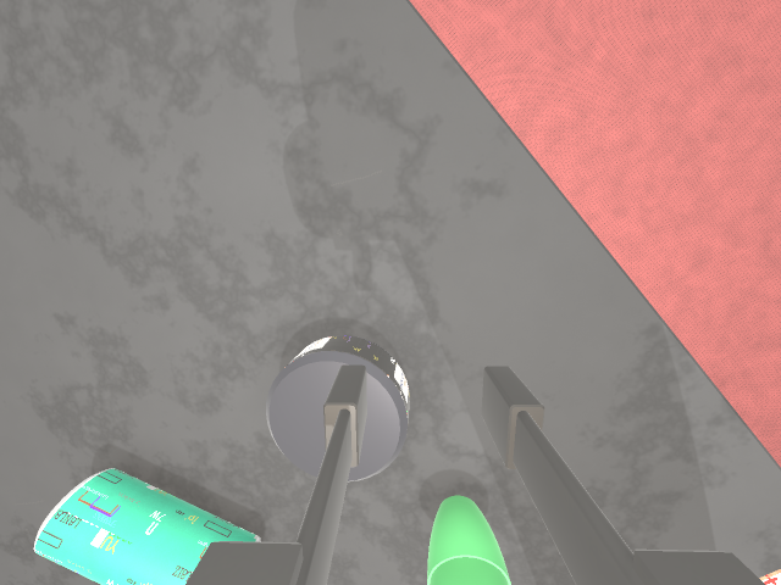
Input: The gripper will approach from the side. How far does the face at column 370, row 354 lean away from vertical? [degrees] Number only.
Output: 0
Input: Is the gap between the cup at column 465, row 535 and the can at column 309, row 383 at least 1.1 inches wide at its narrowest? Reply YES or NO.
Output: YES
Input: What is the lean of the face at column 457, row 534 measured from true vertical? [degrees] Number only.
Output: 5
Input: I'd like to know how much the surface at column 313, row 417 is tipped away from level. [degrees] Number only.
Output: 0
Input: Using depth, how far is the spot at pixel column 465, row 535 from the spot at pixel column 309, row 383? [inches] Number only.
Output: 5.1
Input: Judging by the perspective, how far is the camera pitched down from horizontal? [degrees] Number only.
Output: 77
